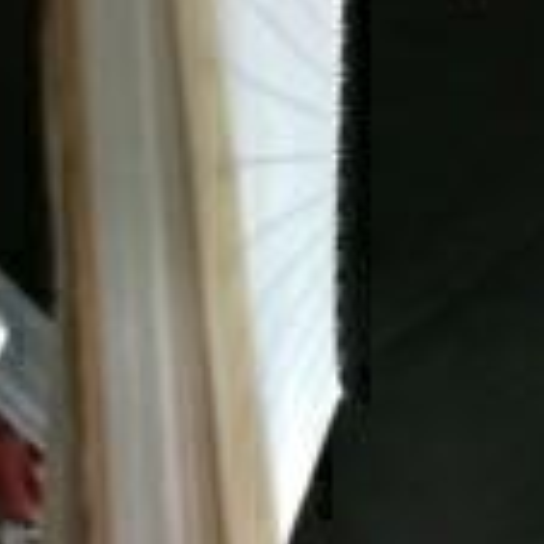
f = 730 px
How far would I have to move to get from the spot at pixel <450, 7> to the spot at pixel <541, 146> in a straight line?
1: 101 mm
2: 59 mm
1

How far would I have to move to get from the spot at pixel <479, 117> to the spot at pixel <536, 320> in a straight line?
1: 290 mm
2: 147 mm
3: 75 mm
2

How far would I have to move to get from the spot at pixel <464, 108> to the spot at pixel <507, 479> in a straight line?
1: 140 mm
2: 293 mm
2

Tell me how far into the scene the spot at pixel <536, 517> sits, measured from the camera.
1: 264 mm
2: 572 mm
2

